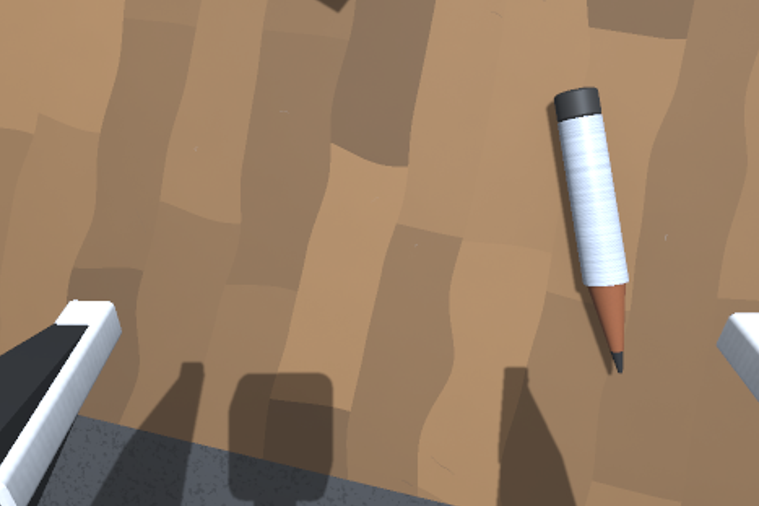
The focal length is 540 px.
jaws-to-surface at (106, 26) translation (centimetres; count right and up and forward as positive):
[-12.3, +1.6, +16.3]
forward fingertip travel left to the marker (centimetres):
9.8
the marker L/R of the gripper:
right
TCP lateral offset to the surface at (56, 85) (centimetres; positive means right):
-14.5
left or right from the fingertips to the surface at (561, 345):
right
